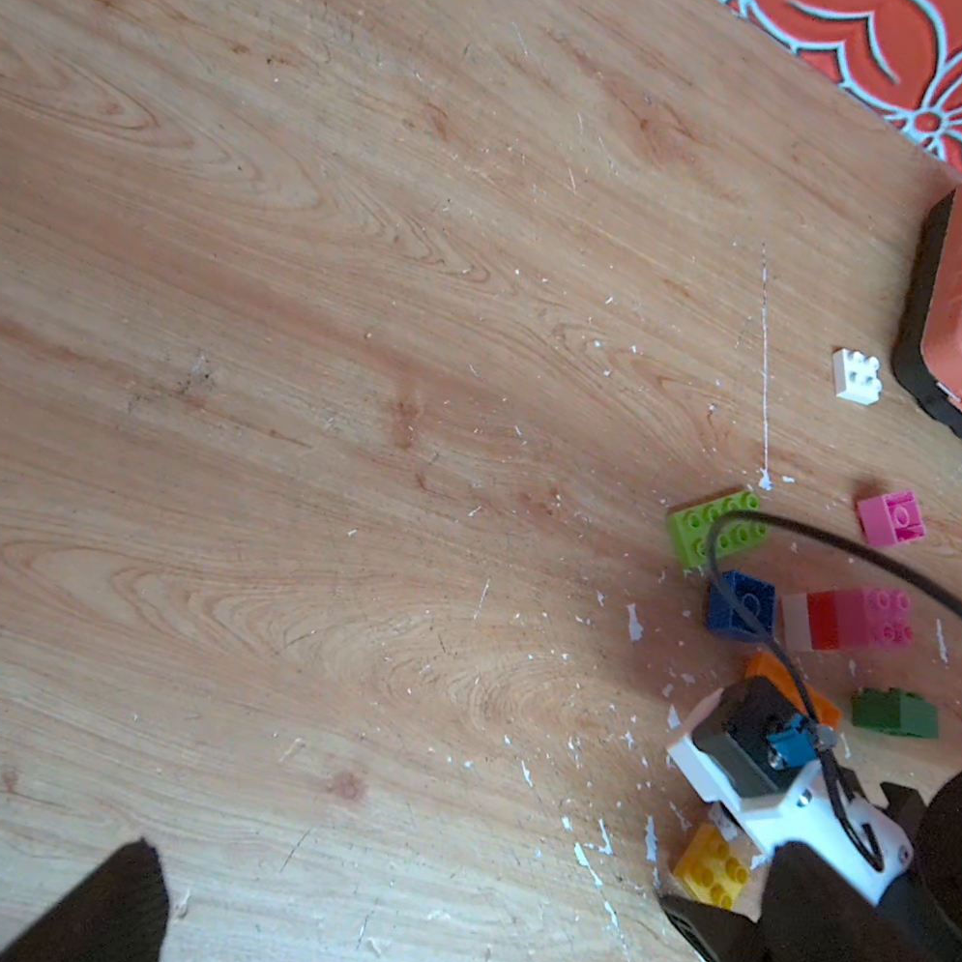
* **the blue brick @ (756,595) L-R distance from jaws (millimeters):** 172 to the right
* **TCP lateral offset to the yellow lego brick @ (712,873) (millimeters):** 127 to the right
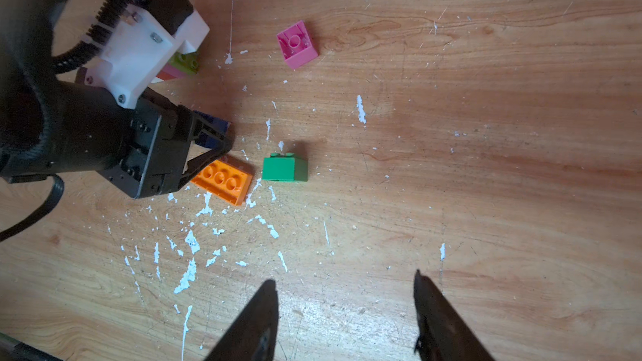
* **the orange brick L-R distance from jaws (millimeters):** 137 to the left
